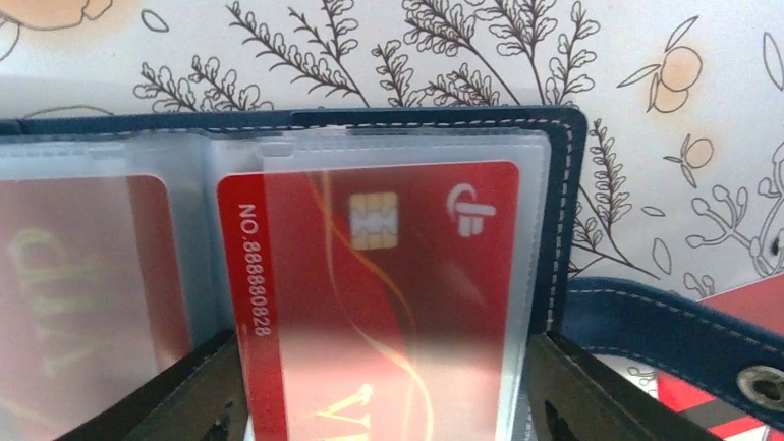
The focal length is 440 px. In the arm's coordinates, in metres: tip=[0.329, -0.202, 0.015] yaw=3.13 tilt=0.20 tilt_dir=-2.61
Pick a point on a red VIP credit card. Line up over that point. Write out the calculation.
Red VIP credit card: pixel (773, 302)
Spot straight below the gripper: (392, 354)
Offset right in the picture ≈ 0.104 m
Offset up in the picture ≈ -0.003 m
Picture right, in the arm's axes = (cos(yaw), sin(yaw)) = (cos(3.13), sin(3.13)) = (-1.000, 0.012)
Picture up, in the arm's axes = (-sin(yaw), cos(yaw)) = (-0.012, -1.000)
Move = offset right × picture right + offset up × picture up = 0.104 × (-1.000, 0.012) + (-0.003) × (-0.012, -1.000) = (-0.104, 0.004) m
New position = tip + move = (0.329, -0.202) + (-0.104, 0.004) = (0.225, -0.198) m
Distance to move = √((-0.104)² + 0.004²) = 0.104 m
Lined up to begin with (within 0.02 m)? 0.104 ≥ 0.02, so no
